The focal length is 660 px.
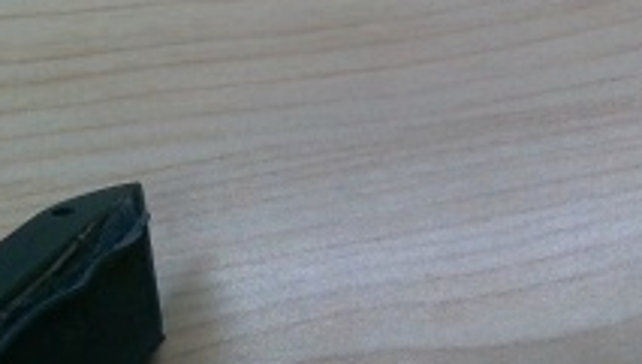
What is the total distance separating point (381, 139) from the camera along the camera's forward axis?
0.354ft

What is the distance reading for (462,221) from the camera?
10.0 centimetres

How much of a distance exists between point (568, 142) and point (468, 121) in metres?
0.02

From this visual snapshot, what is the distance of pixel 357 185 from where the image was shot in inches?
4.13

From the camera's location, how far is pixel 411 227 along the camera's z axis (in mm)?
101

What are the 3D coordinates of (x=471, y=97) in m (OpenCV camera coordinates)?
(0.026, -0.014, 0.109)

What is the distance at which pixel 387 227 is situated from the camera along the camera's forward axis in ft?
0.33

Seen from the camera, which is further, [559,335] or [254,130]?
[254,130]

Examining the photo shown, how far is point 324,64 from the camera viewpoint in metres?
0.12

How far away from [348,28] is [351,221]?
0.123 feet

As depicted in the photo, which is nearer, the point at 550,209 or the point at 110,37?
the point at 550,209

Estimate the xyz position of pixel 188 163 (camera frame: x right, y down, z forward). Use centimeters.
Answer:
(-2.1, -0.3, 11.0)

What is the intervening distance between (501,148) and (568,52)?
0.92 inches

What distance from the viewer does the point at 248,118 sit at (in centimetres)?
11.3

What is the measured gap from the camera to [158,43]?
0.400 ft

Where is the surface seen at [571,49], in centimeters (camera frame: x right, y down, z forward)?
(4.4, -2.4, 11.1)

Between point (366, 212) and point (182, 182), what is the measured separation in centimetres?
3.0

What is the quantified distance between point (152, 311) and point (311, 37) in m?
0.06

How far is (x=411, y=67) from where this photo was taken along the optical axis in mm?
113
